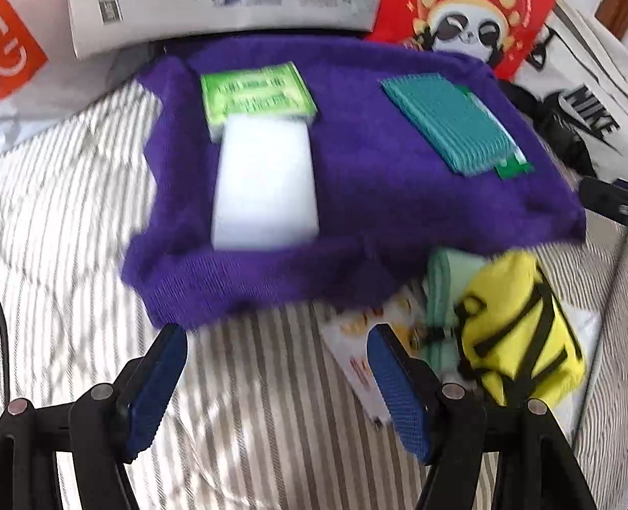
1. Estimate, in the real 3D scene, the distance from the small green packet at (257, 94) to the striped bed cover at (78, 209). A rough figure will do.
6 inches
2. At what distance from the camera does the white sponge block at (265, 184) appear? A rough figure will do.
6 inches
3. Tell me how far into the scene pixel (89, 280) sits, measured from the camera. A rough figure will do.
6 inches
